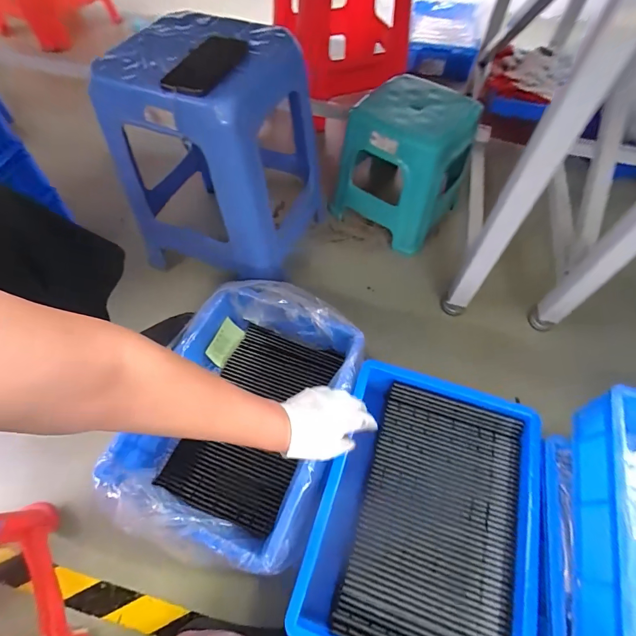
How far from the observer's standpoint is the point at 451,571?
20.73 inches

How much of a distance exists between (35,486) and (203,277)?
54.5 cm

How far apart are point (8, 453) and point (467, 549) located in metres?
0.883

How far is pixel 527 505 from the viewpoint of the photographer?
1.801 ft

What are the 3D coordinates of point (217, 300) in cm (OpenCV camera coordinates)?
(-20.1, -3.6, 71.9)

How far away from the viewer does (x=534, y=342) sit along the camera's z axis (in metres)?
0.806

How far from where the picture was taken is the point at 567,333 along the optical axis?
0.770 m

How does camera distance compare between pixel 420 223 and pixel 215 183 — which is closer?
pixel 215 183

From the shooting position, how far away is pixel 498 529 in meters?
0.550

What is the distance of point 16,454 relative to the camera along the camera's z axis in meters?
0.743

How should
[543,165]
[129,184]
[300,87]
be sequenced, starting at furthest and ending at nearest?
[129,184] > [300,87] > [543,165]

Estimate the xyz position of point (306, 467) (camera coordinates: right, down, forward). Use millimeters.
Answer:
(-18, 228, 549)

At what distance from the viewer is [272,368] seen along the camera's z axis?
77.3cm

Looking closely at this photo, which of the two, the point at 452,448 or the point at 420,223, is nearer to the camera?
the point at 452,448

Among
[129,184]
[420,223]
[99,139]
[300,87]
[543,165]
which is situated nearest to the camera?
[543,165]

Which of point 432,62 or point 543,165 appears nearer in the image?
point 543,165

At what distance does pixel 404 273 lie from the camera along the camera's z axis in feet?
2.903

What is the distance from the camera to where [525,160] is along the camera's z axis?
0.503 m

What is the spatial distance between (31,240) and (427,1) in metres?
1.506

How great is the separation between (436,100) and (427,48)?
0.684m

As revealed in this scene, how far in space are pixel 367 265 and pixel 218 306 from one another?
1.275ft

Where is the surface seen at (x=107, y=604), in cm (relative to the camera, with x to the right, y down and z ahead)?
(-32.3, 44.1, 55.5)

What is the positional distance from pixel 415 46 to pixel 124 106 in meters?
1.104
